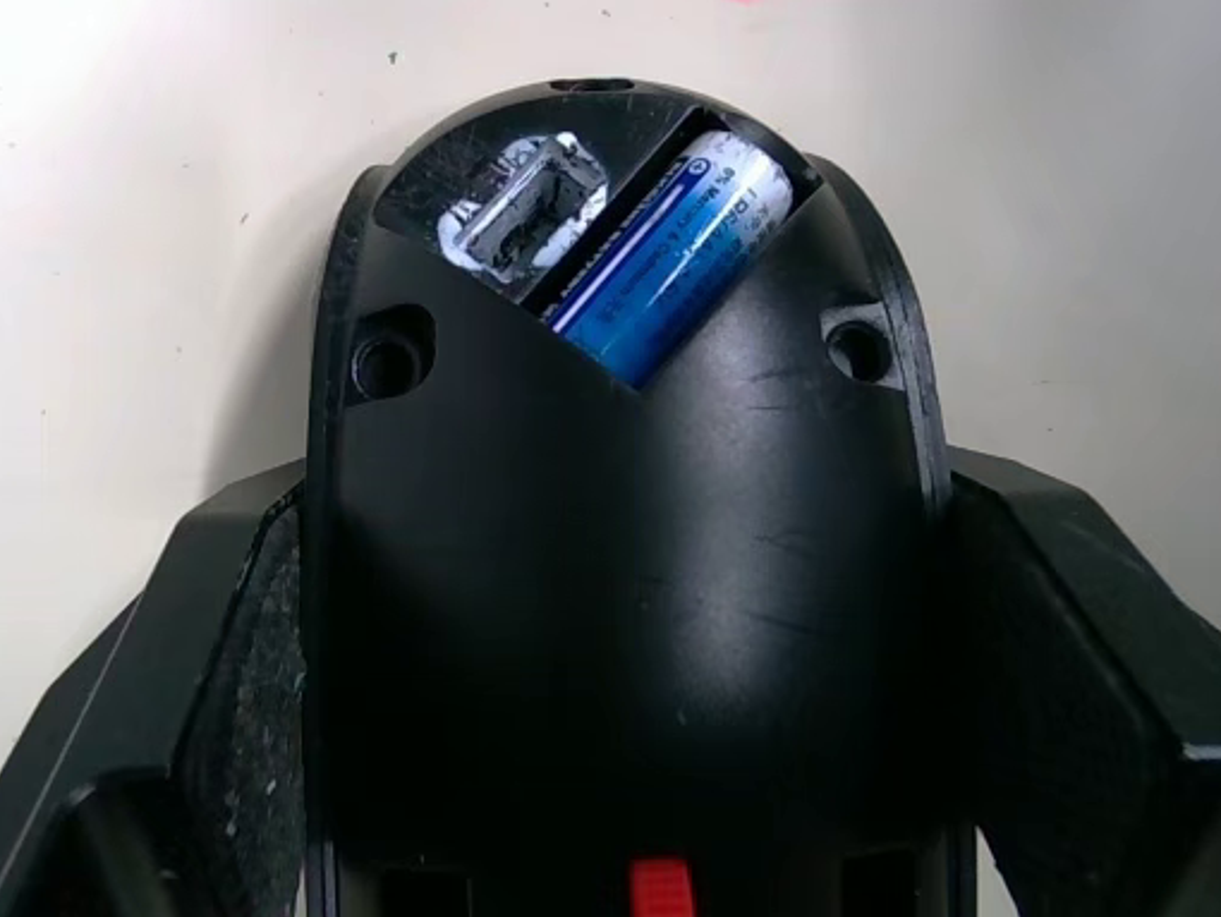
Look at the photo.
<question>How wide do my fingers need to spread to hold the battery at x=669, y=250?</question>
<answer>Looks like 1.1 cm.</answer>
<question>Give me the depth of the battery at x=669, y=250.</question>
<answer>It's roughly 8.5 cm from the lens.</answer>
